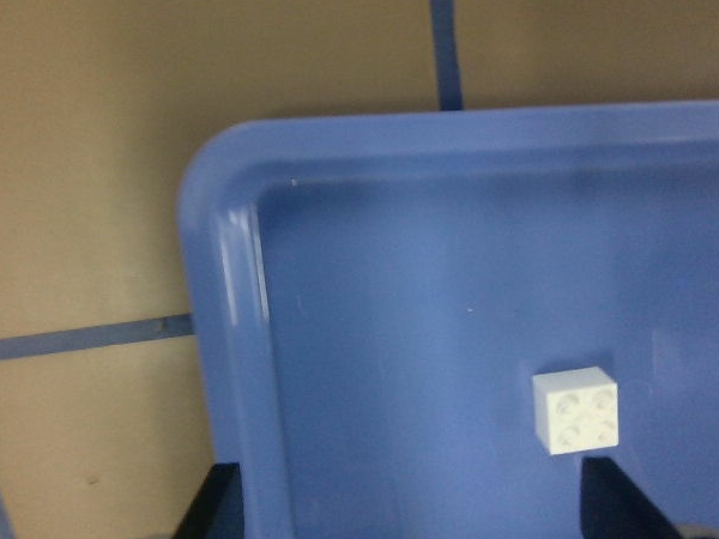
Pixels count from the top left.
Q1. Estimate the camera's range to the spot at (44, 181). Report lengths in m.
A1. 0.231 meters

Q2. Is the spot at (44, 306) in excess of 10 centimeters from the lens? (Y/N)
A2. Y

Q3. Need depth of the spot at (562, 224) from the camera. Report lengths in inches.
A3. 9.6 inches

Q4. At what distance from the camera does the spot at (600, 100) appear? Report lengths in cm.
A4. 23.1 centimeters

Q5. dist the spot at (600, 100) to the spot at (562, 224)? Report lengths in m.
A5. 0.054 meters

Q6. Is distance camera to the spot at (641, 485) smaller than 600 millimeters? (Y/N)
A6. Y

